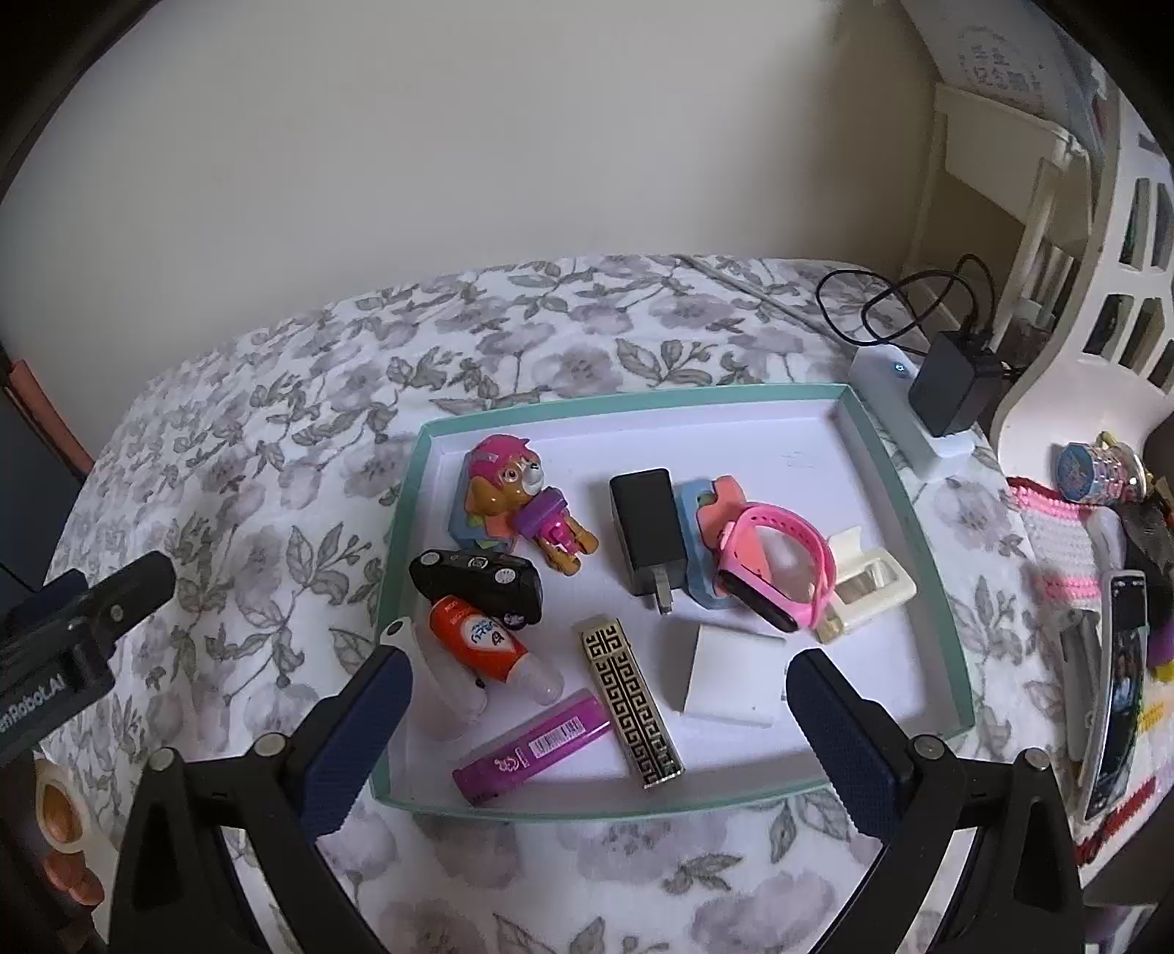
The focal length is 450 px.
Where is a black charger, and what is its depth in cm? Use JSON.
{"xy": [645, 528], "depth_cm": 21.0}
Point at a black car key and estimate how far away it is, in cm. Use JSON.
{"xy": [478, 584], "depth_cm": 21.7}
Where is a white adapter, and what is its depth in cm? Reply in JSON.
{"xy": [726, 675], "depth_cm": 17.9}
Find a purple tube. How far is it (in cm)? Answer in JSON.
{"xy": [532, 748], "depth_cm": 18.5}
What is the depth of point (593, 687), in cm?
20.8
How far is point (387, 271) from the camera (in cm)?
47.5
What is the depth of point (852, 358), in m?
0.321
